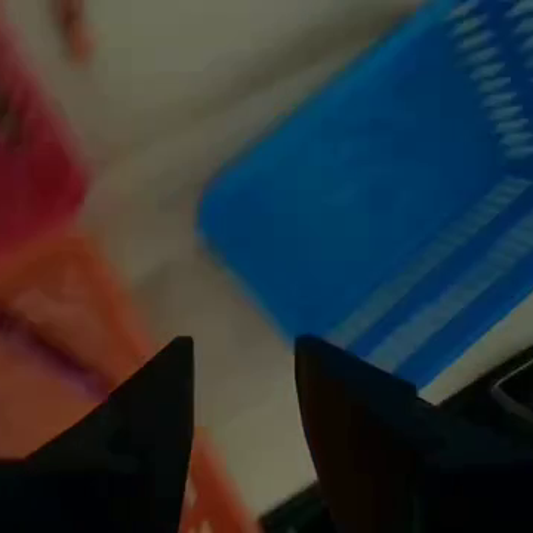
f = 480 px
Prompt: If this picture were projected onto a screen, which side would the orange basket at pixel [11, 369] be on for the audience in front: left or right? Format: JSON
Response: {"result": "left"}

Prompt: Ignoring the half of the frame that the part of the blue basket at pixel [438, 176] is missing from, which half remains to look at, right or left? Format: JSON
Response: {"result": "right"}

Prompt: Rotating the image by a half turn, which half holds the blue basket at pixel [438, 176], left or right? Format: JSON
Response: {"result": "left"}

